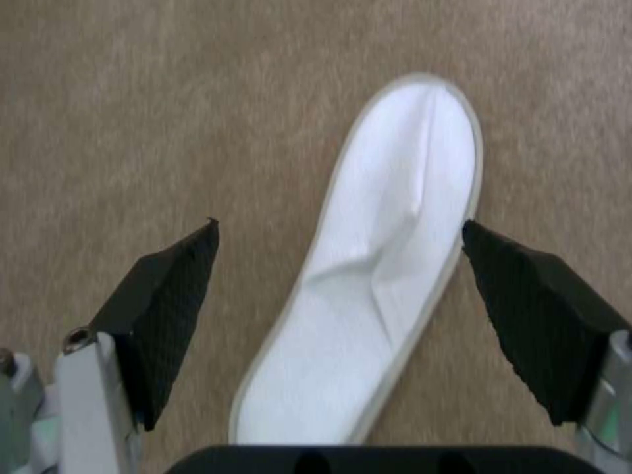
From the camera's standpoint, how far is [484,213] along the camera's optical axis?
24.3cm

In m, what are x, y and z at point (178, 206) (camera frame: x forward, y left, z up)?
(0.313, 0.136, 0.022)

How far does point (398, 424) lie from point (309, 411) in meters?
0.06

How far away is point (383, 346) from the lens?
220 millimetres

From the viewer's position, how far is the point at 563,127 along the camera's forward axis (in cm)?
24.7

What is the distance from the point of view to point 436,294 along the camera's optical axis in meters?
0.23

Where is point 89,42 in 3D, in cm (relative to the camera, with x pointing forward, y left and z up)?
(43.7, 31.3, 20.1)

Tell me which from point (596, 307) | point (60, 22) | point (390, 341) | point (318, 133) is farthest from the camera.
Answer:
point (60, 22)

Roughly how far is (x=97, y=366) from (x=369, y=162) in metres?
0.21

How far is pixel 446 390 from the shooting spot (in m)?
0.21

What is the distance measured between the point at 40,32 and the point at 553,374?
669 mm

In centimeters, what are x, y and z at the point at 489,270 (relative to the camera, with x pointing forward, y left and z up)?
(11.1, -6.0, -0.9)

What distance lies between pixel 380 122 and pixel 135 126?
283 mm

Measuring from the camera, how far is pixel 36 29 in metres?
0.48

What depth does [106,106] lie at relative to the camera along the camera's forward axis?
1.267ft

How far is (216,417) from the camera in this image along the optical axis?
0.797 feet

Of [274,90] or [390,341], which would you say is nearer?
[390,341]

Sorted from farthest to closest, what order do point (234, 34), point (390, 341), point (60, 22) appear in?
point (60, 22)
point (234, 34)
point (390, 341)

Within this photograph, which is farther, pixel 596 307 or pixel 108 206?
pixel 108 206

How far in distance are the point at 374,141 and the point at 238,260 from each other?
5.40 inches

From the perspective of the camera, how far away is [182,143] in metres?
0.34

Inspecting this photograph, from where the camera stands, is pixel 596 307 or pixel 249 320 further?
pixel 249 320

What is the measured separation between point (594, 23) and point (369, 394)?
29.0 centimetres
